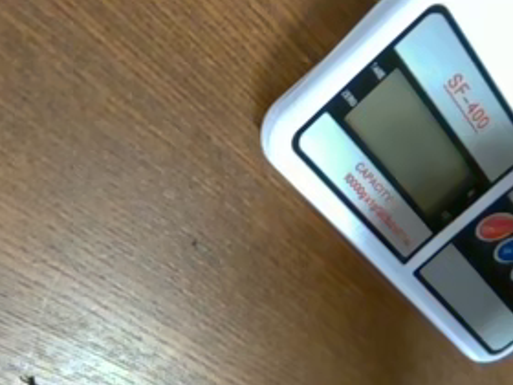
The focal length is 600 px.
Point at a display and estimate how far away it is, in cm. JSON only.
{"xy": [392, 121], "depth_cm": 17.6}
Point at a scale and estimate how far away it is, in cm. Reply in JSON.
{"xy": [490, 140], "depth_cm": 18.6}
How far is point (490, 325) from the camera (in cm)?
22.9
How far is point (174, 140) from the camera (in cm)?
17.7
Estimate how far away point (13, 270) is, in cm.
17.7
